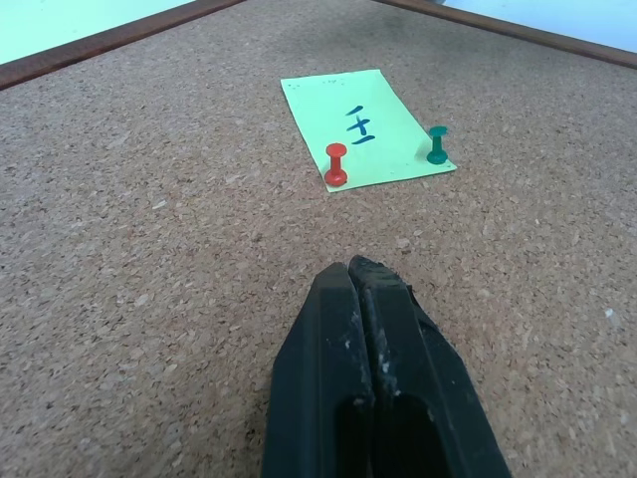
viewer distance to the point at 535,293 - 11.2 cm
the green pushpin compared to the point at 75,449, nearer - the point at 75,449
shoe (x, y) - can't see any shoe
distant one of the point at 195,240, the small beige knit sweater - not in the image
true distance the point at 620,167 to the point at 401,165 - 8.9 cm
red pushpin pixel - 336,165
